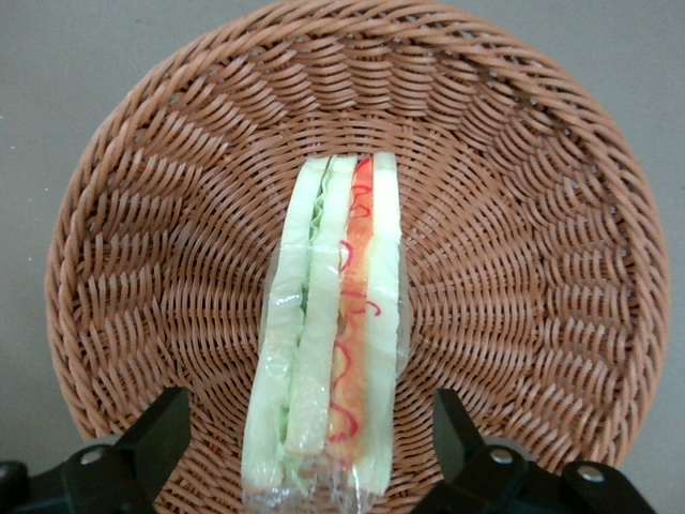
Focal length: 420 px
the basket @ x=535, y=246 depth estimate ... 9.0 inches
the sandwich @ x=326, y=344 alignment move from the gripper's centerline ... right 0.2 inches, then up 1.1 inches
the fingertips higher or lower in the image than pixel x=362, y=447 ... higher
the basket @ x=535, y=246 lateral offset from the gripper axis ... right 4.6 inches
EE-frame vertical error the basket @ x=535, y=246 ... up 1.9 inches
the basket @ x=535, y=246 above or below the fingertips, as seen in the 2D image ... above
